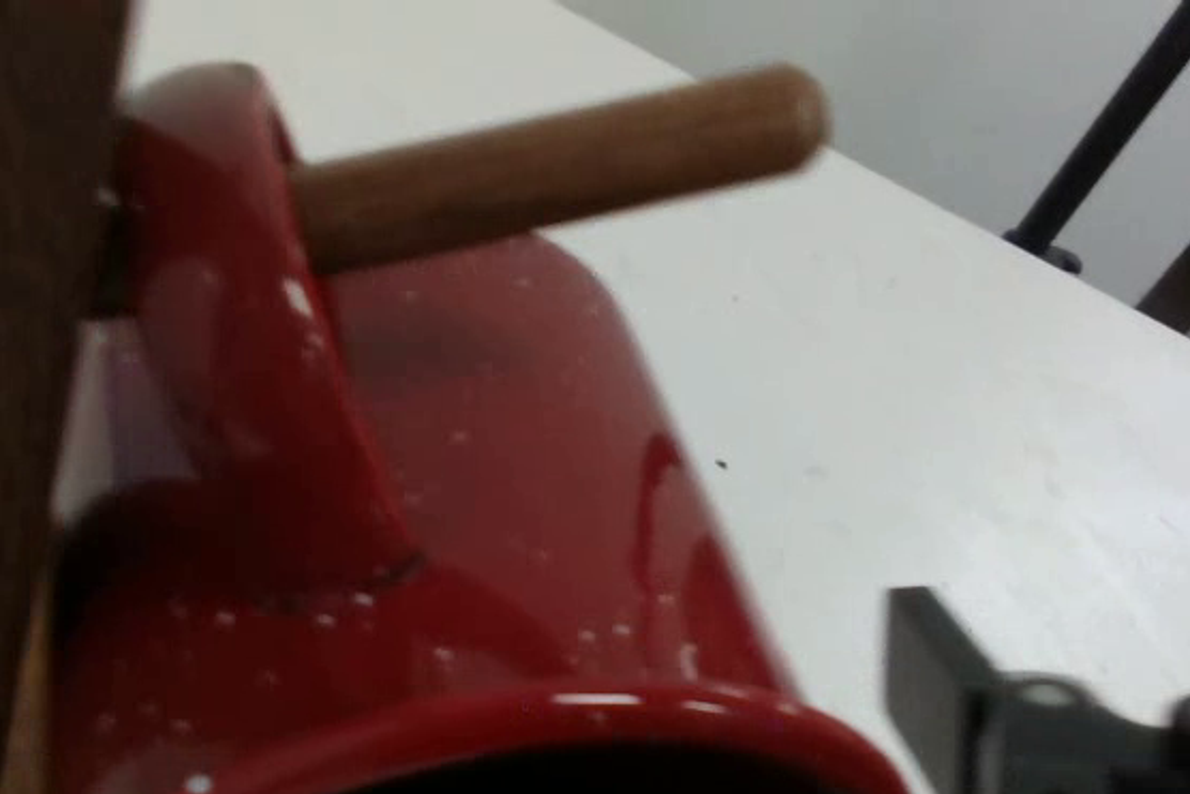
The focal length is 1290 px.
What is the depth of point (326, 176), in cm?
11.2
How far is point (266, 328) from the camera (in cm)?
10.7
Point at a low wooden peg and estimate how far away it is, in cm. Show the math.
Position in the image: (553, 172)
Endpoints: (299, 223), (830, 113)
Span in the image = √((830 − 299)² + (223 − 113)²) = 542 px
Physical span ≈ 4.6 cm
Depth = focal length × physical span ÷ span in the image = 1290 × 4.6 ÷ 542 = 10.9 cm
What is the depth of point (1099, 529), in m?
0.396
